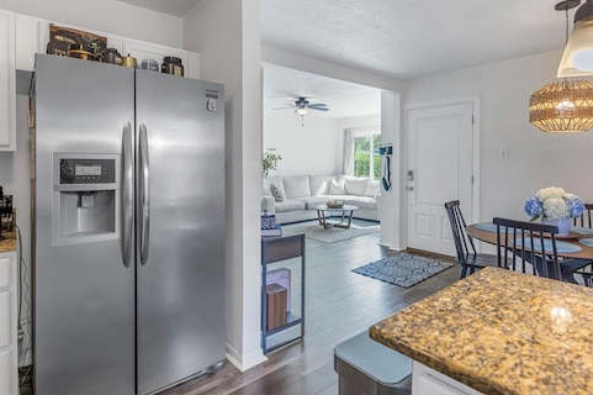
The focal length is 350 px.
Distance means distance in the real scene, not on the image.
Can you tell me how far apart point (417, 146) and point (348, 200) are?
10.3ft

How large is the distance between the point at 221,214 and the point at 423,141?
359 centimetres

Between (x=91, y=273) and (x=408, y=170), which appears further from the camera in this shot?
(x=408, y=170)

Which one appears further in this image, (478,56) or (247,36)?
(478,56)

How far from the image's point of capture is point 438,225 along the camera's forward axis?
4.74m

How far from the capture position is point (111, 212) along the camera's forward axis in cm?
183

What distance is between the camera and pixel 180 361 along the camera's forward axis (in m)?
2.04

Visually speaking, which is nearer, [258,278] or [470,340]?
[470,340]

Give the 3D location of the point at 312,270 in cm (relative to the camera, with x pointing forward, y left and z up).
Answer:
(421, -20, -86)

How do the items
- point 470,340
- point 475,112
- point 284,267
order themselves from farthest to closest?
1. point 475,112
2. point 284,267
3. point 470,340

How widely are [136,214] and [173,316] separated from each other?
1.99 feet

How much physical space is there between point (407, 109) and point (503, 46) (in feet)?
5.24

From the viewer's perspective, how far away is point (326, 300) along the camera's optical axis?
10.9 ft

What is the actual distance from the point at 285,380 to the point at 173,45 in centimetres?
255

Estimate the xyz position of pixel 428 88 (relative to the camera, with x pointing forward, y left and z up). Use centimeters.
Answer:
(472, -181, 149)

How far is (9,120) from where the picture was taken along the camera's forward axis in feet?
6.29

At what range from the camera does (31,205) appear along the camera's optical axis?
206 centimetres

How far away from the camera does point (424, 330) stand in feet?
2.79

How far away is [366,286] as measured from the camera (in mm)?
3657

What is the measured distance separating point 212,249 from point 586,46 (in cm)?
200

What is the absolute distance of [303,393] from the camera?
202 centimetres

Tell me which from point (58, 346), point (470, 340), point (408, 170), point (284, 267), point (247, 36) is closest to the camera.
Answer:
point (470, 340)

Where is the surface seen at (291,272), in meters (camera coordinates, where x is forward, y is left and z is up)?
(2.74, 0.03, -0.57)
